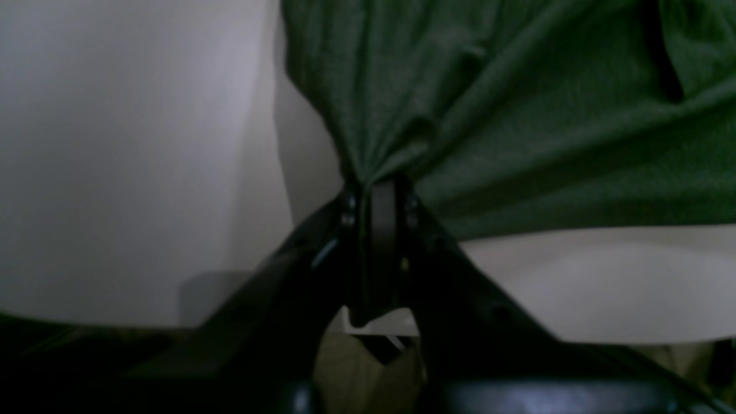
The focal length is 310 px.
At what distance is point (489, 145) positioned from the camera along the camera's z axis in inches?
5.61

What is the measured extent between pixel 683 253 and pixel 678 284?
18 millimetres

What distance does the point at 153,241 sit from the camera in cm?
17.0

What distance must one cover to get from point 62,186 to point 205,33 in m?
0.112

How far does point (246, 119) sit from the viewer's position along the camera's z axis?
16.8 cm

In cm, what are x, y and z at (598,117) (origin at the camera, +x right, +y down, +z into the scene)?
(10.6, -4.4, 14.7)

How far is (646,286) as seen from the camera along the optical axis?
17.4cm

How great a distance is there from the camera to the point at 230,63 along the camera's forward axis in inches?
6.52

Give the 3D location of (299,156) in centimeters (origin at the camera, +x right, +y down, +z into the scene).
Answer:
(-4.1, -2.9, 17.1)

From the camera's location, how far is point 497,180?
142 millimetres

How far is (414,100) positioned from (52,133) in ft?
0.623

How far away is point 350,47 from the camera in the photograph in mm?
130

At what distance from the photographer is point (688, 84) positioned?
139mm

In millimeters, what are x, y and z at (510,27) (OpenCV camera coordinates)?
(59, -79, 134)

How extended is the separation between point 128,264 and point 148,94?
0.093 meters

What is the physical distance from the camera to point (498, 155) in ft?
0.467

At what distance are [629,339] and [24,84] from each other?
36.1 centimetres

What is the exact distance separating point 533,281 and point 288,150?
0.155m
